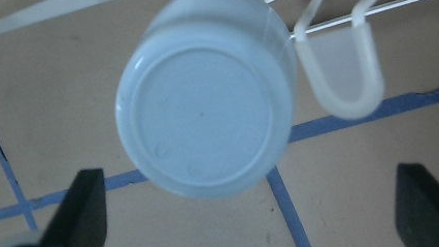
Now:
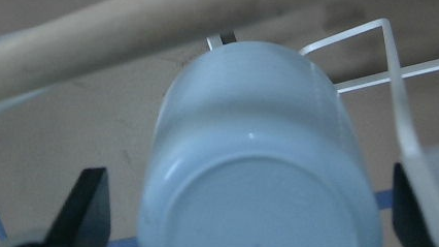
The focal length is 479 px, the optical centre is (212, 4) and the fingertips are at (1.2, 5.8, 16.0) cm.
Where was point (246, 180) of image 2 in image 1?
[193, 66]
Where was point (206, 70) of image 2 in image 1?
[177, 2]
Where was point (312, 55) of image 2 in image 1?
[273, 4]
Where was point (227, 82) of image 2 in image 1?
[189, 6]
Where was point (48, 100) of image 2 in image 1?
[50, 54]
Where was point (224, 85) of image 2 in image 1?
[187, 8]
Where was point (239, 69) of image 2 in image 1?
out of view
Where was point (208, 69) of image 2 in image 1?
[179, 2]
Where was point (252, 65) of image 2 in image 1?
out of view
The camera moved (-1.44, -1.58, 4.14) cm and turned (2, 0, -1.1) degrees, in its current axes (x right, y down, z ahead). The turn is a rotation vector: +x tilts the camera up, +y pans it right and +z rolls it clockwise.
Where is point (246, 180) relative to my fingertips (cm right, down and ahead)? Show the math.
In image 1: (193, 66)
Lens distortion: small
Corrected for the turn = (193, 66) rotated by (-2, 0, 1.1) degrees = (192, 83)
Parallax in y = 83 - 180 = -97 px
Pixels from centre = 83 - 4 = 79 px
Depth = (focal length * move down - pixels from centre * move ahead) / parallax = (479 * (-1.58) - 79 * 4.14) / (-97) = (-756.82 - 327.06) / (-97) = -1083.88 / (-97) = 11.2 cm
Right of the camera = (x - centre x) * depth / focal length = (246 - 212) * 11.2 / 479 = 0.8 cm
Down from the camera = (y - centre y) * depth / focal length = (180 - 4) * 11.2 / 479 = 4.1 cm
Offset = (right, down, depth) - fingertips = (0.8, 4.1, 11.2) - (1.2, 5.8, 16.0) = (-0.4, -1.7, -4.8) cm
Between the fingers? no
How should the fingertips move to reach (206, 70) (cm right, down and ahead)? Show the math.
In image 1: (177, 2)
Lens distortion: small
Corrected for the turn = (177, 2) rotated by (-2, 0, 1.1) degrees = (177, 18)
Parallax in y = 18 - 70 = -52 px
Pixels from centre = 18 - 4 = 14 px
Depth = (focal length * move down - pixels from centre * move ahead) / parallax = (479 * (-1.58) - 14 * 4.14) / (-52) = (-756.82 - 57.96) / (-52) = -814.78 / (-52) = 15.7 cm
Right of the camera = (x - centre x) * depth / focal length = (206 - 212) * 15.7 / 479 = -0.2 cm
Down from the camera = (y - centre y) * depth / focal length = (70 - 4) * 15.7 / 479 = 2.2 cm
Offset = (right, down, depth) - fingertips = (-0.2, 2.2, 15.7) - (1.2, 5.8, 16.0) = (-1.4, -3.6, -0.3) cm
Between the fingers? no
